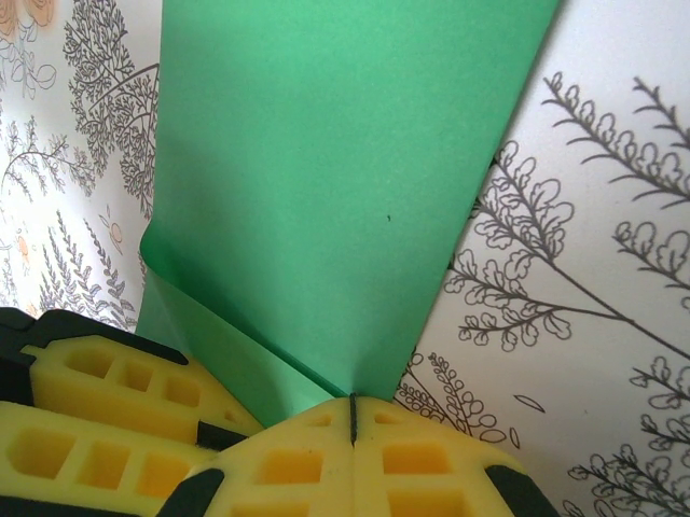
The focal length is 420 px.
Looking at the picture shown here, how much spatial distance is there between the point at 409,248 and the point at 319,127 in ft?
0.10

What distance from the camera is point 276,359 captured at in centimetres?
10.6

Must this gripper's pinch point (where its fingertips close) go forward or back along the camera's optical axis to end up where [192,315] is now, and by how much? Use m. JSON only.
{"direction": "forward", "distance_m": 0.030}

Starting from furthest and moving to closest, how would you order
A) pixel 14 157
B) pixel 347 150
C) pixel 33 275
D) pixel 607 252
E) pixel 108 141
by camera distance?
pixel 33 275, pixel 14 157, pixel 108 141, pixel 347 150, pixel 607 252

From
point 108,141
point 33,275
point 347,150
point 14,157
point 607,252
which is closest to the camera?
point 607,252

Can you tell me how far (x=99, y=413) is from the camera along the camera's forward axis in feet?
0.33

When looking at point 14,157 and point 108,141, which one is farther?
point 14,157

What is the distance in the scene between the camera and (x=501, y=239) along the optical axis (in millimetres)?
66

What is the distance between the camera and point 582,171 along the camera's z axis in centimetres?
5.7

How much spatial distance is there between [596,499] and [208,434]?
0.08 meters

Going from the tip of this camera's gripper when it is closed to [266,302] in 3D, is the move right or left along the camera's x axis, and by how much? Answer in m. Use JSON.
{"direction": "left", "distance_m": 0.021}

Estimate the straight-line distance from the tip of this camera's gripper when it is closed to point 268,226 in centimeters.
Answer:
4.8

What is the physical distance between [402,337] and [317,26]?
0.06 meters

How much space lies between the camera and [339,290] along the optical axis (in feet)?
0.29

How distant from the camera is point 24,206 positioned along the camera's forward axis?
215 millimetres

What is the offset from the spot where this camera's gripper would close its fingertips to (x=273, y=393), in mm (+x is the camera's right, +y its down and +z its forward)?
(-21, 0, 16)

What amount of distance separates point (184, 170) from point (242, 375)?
5.8 cm

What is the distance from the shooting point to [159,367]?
0.12 m

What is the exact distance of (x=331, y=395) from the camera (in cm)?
9.7

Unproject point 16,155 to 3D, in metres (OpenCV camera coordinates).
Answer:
(-0.162, -0.050, 0.203)

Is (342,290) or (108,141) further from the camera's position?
(108,141)

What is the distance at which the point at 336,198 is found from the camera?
0.277 feet

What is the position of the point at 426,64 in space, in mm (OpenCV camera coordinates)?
(13, -31, 67)

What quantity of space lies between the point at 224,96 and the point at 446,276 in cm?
6.7

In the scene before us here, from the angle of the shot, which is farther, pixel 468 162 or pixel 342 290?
pixel 342 290

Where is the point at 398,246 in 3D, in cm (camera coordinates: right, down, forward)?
(0.9, -0.2, 7.8)

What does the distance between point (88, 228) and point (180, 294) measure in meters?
0.07
